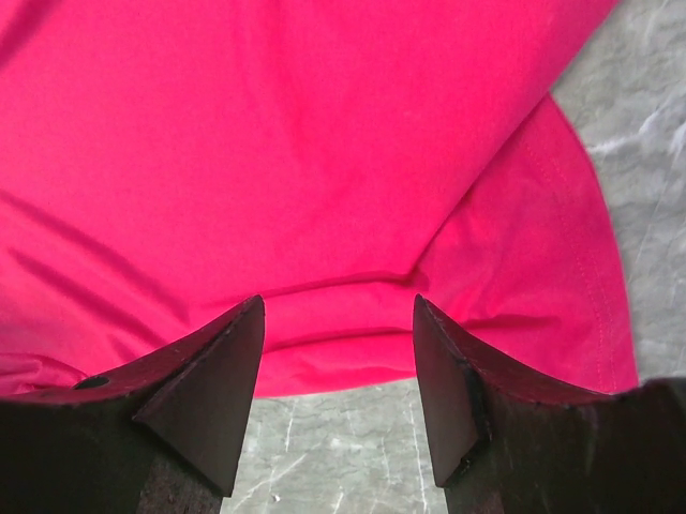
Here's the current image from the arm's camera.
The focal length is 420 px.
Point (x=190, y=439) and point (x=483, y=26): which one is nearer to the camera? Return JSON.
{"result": "point (x=190, y=439)"}
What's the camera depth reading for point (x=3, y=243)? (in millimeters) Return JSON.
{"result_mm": 305}
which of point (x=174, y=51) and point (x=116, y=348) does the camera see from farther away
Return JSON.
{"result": "point (x=116, y=348)"}
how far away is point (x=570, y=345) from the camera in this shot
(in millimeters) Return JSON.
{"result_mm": 229}
